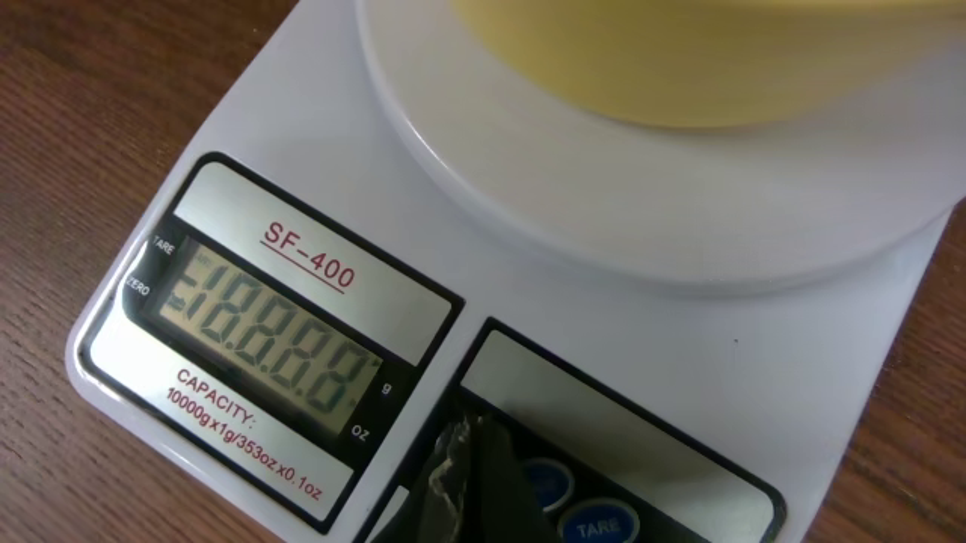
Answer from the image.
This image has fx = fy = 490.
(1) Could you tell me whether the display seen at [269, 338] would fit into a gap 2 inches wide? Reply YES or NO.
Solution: YES
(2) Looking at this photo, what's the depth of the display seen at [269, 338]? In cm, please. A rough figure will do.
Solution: 10 centimeters
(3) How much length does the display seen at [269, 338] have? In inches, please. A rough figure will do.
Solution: 2 inches
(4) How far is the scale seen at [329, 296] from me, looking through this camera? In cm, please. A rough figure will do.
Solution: 10 centimeters
